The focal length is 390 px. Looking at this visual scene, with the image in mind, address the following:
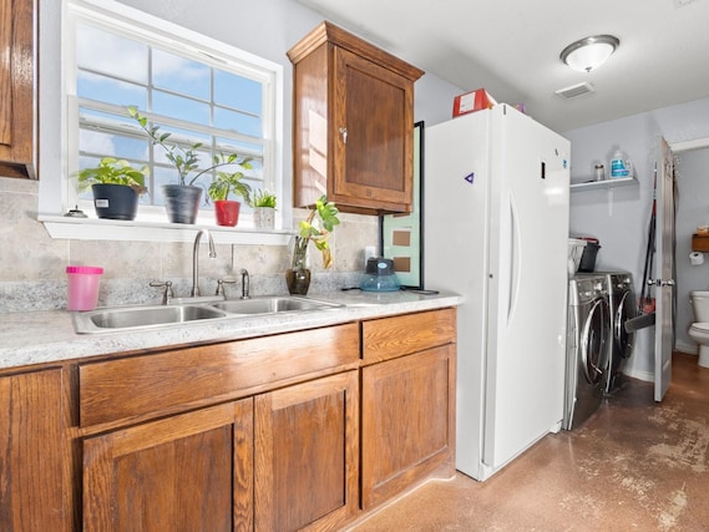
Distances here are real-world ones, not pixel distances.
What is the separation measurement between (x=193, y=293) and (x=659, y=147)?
11.2ft

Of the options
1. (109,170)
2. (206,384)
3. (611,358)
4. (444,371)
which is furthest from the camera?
(611,358)

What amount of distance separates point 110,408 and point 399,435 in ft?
3.72

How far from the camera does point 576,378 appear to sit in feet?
8.14

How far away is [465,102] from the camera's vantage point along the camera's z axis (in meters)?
2.20

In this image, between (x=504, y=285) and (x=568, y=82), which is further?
(x=568, y=82)

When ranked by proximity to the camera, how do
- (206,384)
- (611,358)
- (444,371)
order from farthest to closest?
(611,358) > (444,371) > (206,384)

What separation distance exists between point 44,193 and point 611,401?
149 inches

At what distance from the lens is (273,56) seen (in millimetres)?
2035

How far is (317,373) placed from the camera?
1.37m

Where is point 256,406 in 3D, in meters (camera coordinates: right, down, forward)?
(-0.31, 0.44, 1.21)

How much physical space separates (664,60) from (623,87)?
1.37 ft

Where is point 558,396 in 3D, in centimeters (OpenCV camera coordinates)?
(129, 83, 241)

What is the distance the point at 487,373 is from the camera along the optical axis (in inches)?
75.1

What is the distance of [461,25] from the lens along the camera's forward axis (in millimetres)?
2275

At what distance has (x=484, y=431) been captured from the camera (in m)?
1.93

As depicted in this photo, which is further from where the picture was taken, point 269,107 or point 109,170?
point 269,107

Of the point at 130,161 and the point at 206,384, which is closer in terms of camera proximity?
the point at 206,384

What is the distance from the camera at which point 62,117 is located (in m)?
1.50

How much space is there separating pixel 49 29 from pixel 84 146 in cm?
42

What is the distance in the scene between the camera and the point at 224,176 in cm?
186

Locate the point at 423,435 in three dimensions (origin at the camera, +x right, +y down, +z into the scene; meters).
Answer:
(0.32, 0.78, 1.77)

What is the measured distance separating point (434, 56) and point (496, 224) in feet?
4.80
